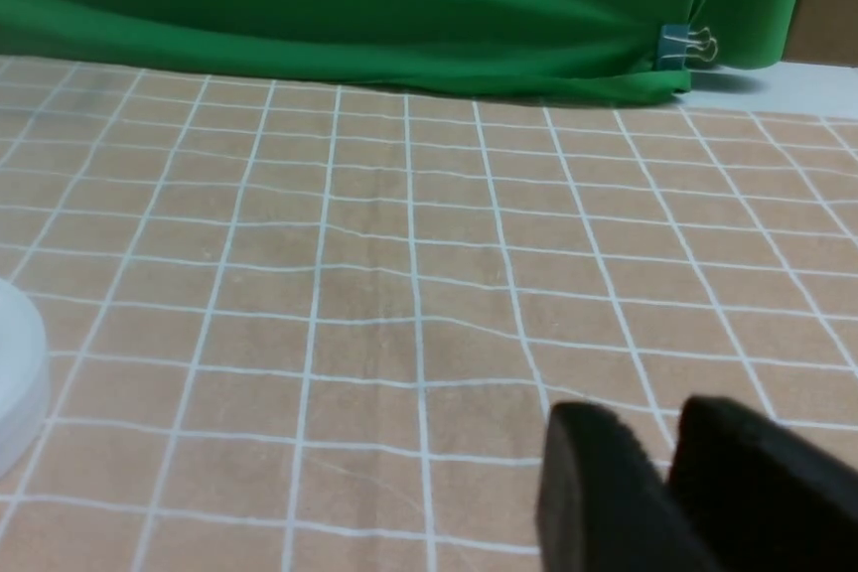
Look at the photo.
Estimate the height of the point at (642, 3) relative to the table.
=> 7.6 cm.
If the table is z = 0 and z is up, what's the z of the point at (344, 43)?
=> 2.8 cm.
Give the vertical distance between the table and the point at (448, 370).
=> 0.0 cm.
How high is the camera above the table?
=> 25.4 cm.
